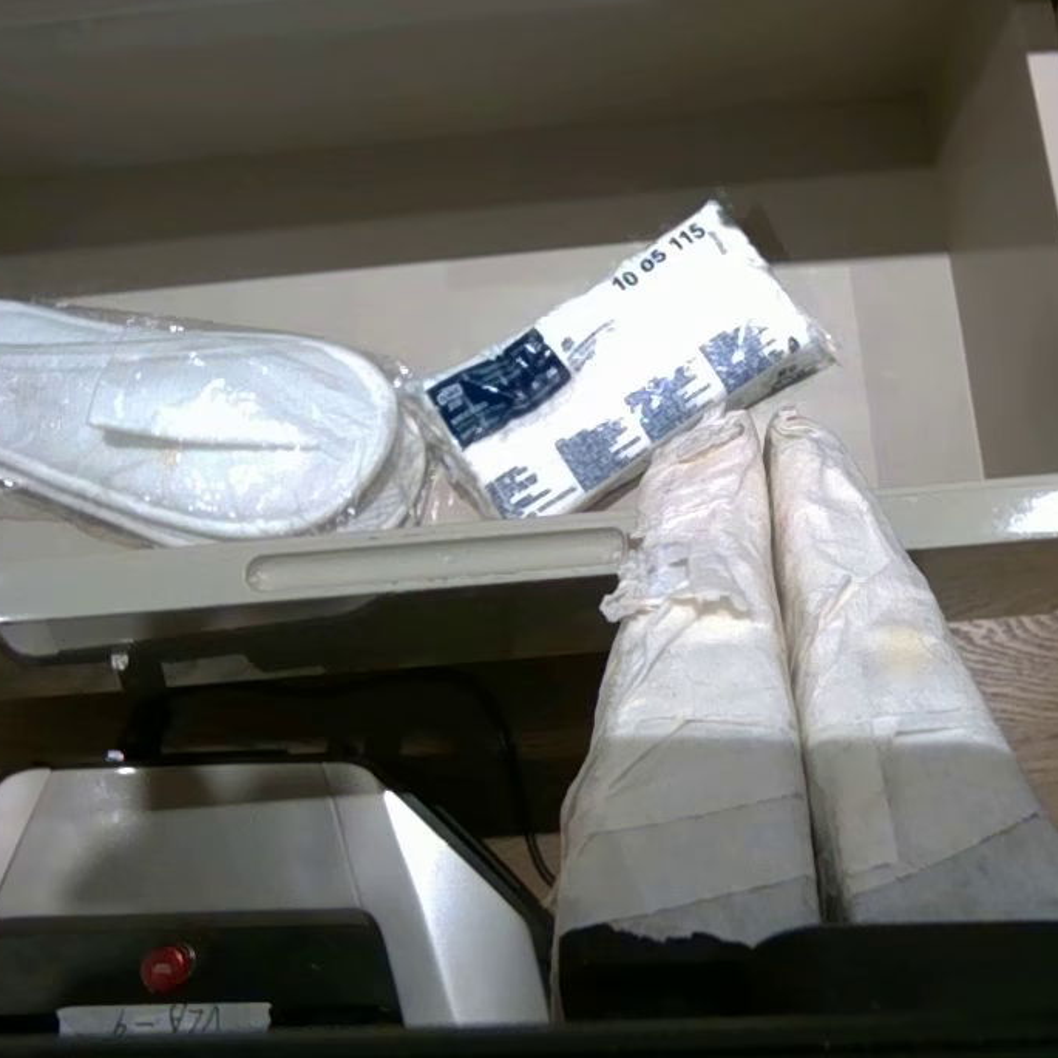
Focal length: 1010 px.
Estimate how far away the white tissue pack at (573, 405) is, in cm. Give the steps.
Physical span ≈ 18.4 cm
Opposite edges: (464, 474), (774, 279)
Span in pixels = √((774 − 464)² + (474 − 279)²) = 366 px
Depth = focal length × physical span ÷ span in pixels = 1010 × 18.4 ÷ 366 = 50.8 cm
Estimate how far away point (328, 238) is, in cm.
54.9
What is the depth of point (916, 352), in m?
0.51
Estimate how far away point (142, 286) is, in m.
0.54
